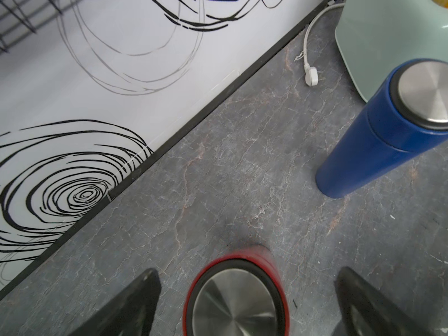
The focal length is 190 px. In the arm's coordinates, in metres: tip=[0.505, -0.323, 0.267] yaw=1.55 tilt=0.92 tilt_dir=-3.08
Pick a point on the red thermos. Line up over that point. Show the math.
Red thermos: at (235, 305)
Where the gripper would land: (251, 274)
Offset right in the picture: about -0.010 m
Offset up in the picture: about -0.015 m
Picture right, in the arm's axes = (cos(yaw), sin(yaw)) = (cos(1.55), sin(1.55)) = (0.021, 1.000)
Picture up, in the arm's axes = (-sin(yaw), cos(yaw)) = (-1.000, 0.021)
Move = offset right * picture right + offset up * picture up = -0.010 * (0.021, 1.000) + (-0.015) * (-1.000, 0.021) = (0.015, -0.010) m
New position = tip + move = (0.505, -0.323) + (0.015, -0.010) = (0.520, -0.333) m
Length of the move = sqrt(0.015^2 + (-0.010)^2) = 0.018 m
Already lined up (within 0.02 m)? 0.018 < 0.02, so yes
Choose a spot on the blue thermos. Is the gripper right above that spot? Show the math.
Blue thermos: at (387, 139)
Where the gripper would land: (251, 274)
Offset right in the picture: about 0.113 m
Offset up in the picture: about 0.092 m
Picture right, in the arm's axes = (cos(yaw), sin(yaw)) = (cos(1.55), sin(1.55)) = (0.021, 1.000)
Picture up, in the arm's axes = (-sin(yaw), cos(yaw)) = (-1.000, 0.021)
Move = offset right * picture right + offset up * picture up = 0.113 * (0.021, 1.000) + 0.092 * (-1.000, 0.021) = (-0.090, 0.115) m
New position = tip + move = (0.505, -0.323) + (-0.090, 0.115) = (0.415, -0.208) m
Length of the move = sqrt((-0.090)^2 + 0.115^2) = 0.146 m
Lined up (within 0.02 m)? 0.146 >= 0.02, so no
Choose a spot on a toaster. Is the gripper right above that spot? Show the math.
Toaster: at (402, 37)
Where the gripper would land: (251, 274)
Offset right in the picture: about 0.212 m
Offset up in the picture: about 0.275 m
Picture right, in the arm's axes = (cos(yaw), sin(yaw)) = (cos(1.55), sin(1.55)) = (0.021, 1.000)
Picture up, in the arm's axes = (-sin(yaw), cos(yaw)) = (-1.000, 0.021)
Move = offset right * picture right + offset up * picture up = 0.212 * (0.021, 1.000) + 0.275 * (-1.000, 0.021) = (-0.271, 0.218) m
New position = tip + move = (0.505, -0.323) + (-0.271, 0.218) = (0.234, -0.105) m
Length of the move = sqrt((-0.271)^2 + 0.218^2) = 0.348 m
Lined up (within 0.02 m)? 0.348 >= 0.02, so no
